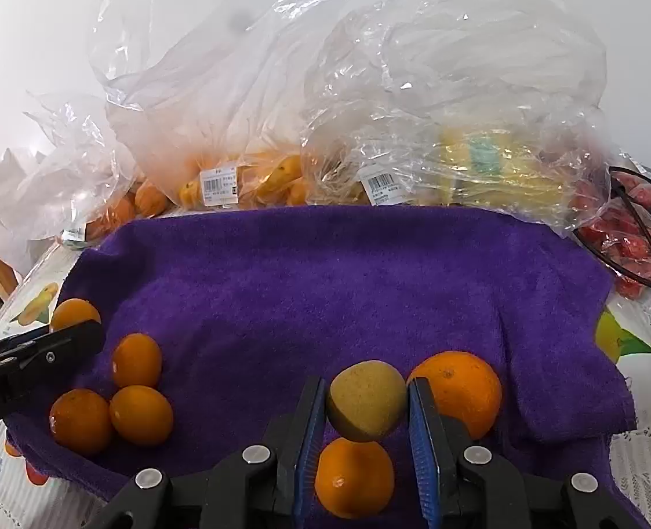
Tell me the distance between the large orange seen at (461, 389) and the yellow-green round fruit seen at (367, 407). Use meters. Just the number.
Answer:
0.049
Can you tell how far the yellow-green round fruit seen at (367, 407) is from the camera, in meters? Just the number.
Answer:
0.100
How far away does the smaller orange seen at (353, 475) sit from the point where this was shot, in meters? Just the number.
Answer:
0.111
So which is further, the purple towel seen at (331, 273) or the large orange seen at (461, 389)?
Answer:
purple towel
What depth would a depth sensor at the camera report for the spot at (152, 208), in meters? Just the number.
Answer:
0.371
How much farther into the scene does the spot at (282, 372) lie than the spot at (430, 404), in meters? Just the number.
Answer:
0.093
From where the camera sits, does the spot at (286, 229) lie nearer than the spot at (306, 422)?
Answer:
No.
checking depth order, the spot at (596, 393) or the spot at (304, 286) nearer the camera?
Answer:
spot at (596, 393)
